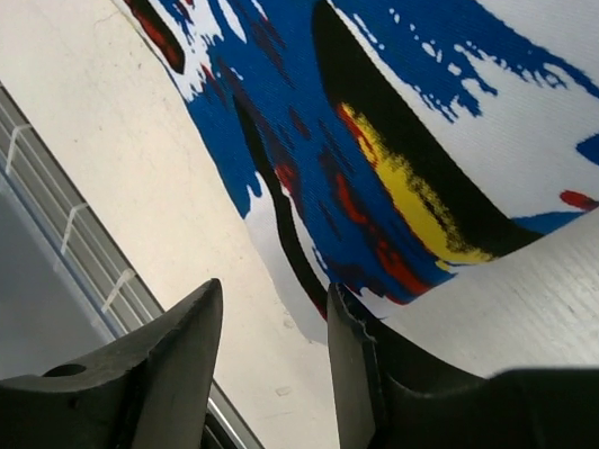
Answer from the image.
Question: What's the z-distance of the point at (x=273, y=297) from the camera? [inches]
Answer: 10.1 in.

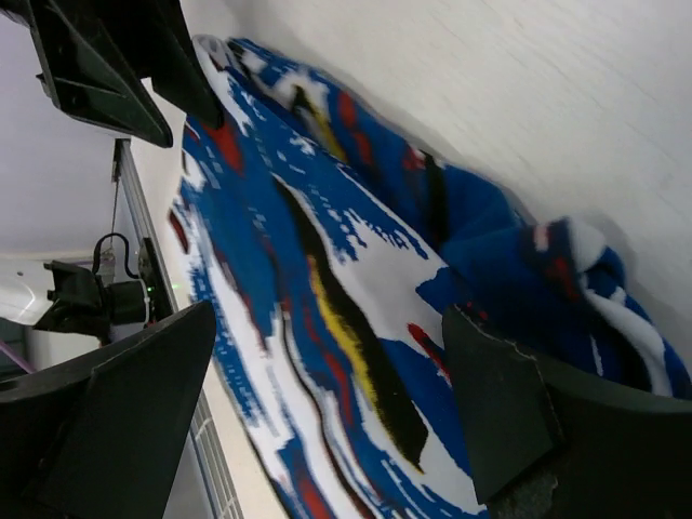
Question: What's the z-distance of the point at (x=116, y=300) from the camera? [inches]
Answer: 22.9 in.

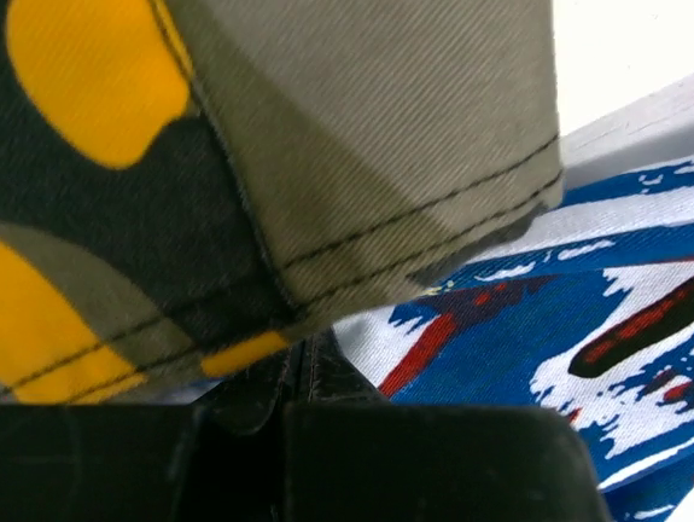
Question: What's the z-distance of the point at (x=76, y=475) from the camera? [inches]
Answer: 1.2 in.

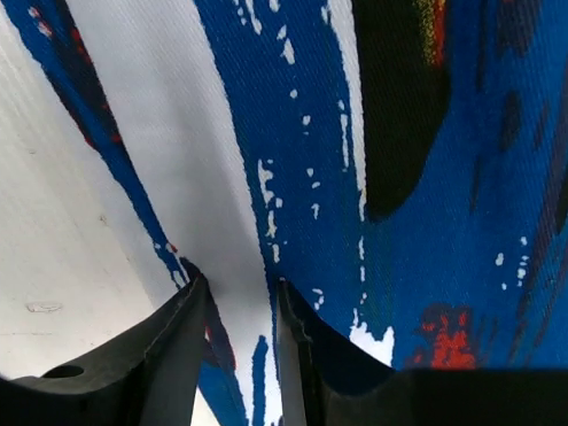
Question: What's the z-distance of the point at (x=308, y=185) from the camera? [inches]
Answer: 5.1 in.

